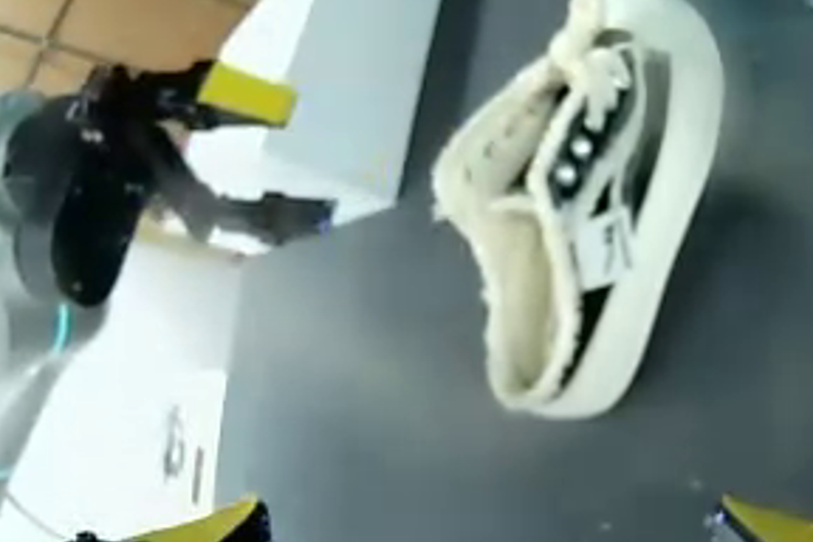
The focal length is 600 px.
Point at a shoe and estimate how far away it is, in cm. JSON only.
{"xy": [571, 182], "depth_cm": 26.7}
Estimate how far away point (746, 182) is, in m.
0.292
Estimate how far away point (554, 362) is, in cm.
29.4
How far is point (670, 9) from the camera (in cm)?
30.1
